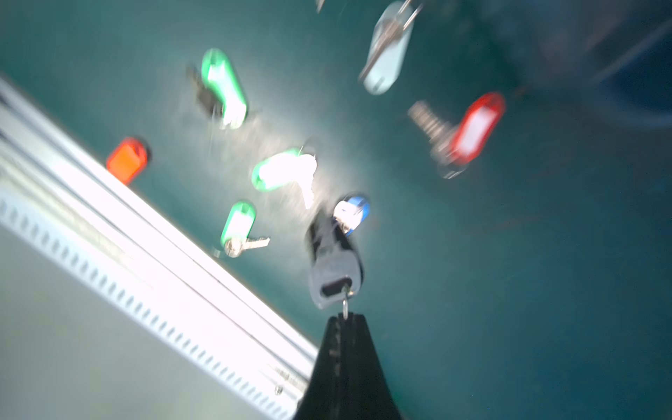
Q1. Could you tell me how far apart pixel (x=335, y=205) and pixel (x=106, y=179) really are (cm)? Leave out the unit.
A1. 20.8

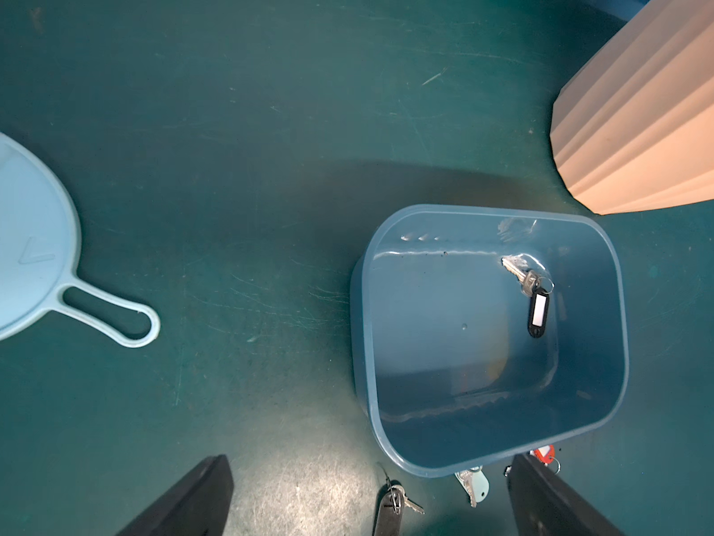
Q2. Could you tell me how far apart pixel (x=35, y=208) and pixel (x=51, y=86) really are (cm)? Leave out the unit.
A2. 7.4

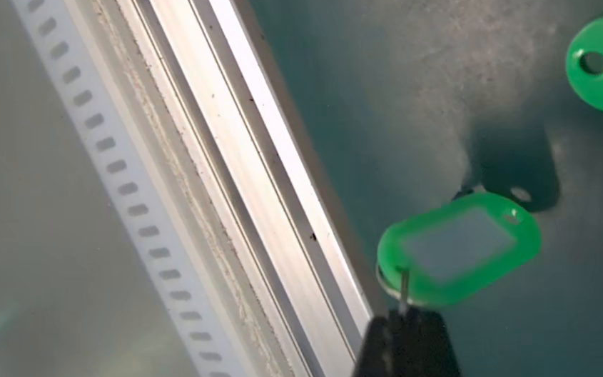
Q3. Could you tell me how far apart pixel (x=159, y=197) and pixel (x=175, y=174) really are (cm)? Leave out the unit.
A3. 1.6

